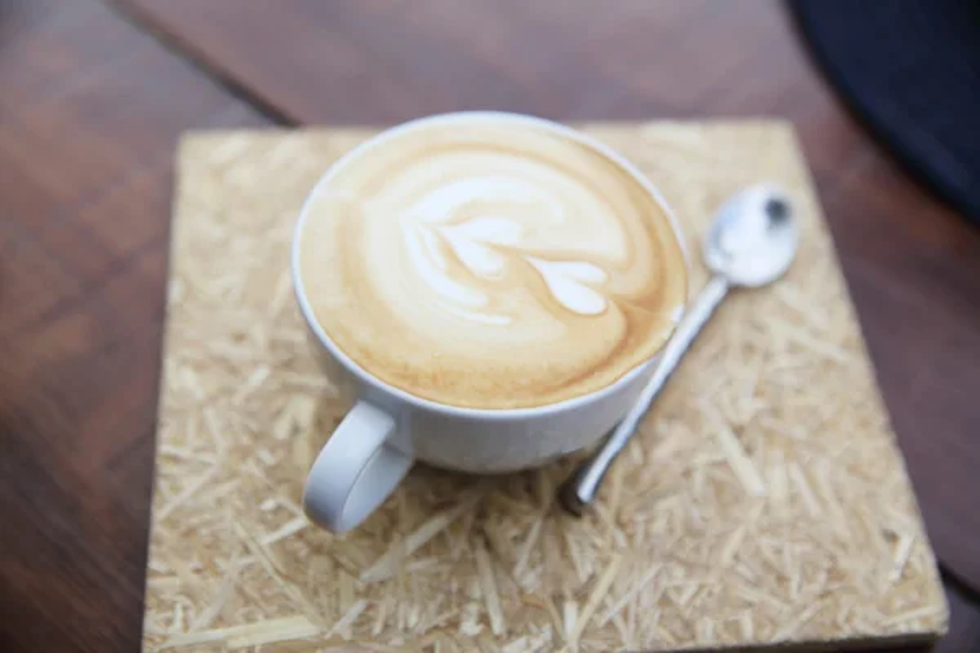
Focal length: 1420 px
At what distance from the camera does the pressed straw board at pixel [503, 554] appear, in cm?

40.1

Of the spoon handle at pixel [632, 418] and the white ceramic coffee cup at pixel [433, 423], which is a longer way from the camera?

spoon handle

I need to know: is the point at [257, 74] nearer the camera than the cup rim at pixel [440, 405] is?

no

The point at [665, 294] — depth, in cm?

38.9

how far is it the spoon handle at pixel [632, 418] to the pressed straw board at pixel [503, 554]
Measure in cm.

5.6

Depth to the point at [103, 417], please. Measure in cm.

42.3

